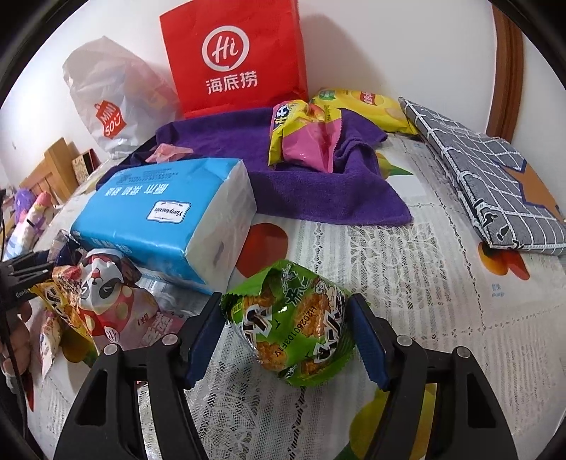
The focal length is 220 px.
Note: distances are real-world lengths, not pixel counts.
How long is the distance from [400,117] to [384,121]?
0.03 metres

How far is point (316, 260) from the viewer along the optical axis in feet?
0.49

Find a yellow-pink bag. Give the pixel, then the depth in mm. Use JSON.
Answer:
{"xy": [303, 138], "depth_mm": 194}

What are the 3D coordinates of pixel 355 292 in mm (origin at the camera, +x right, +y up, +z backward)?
(43, -33, -132)

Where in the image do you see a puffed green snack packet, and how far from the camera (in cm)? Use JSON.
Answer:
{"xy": [294, 322], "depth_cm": 8.7}

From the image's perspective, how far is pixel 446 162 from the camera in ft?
0.61

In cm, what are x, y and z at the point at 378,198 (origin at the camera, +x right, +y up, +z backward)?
(7.4, 3.5, -16.6)

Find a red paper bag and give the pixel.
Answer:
(233,56)

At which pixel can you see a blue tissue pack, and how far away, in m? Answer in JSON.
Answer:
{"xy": [165, 211], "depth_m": 0.109}

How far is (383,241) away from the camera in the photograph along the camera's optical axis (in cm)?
15.6

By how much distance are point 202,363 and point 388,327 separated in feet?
0.25

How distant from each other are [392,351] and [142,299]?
0.423ft

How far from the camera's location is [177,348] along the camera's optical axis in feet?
0.21

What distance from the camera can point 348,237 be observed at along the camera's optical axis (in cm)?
16.1

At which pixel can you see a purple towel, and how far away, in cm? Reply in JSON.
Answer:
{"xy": [317, 188], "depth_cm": 15.8}

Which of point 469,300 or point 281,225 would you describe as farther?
point 281,225

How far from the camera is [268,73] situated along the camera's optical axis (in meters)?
0.26

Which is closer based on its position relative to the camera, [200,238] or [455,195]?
[200,238]

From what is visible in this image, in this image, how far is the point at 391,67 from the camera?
0.966 feet

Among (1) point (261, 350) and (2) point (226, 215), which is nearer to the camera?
(1) point (261, 350)

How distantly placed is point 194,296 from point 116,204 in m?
0.09

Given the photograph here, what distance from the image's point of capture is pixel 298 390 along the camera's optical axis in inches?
3.78
